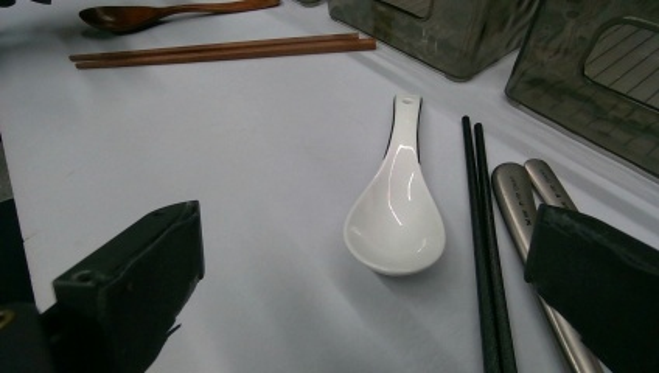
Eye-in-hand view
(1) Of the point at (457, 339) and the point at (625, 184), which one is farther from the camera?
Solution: point at (625, 184)
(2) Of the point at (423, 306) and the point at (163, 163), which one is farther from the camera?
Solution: point at (163, 163)
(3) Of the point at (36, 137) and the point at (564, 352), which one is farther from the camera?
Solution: point at (36, 137)
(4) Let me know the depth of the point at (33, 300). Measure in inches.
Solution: 5.9
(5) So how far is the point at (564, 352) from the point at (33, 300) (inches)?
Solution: 8.6
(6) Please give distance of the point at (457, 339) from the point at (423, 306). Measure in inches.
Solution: 0.7
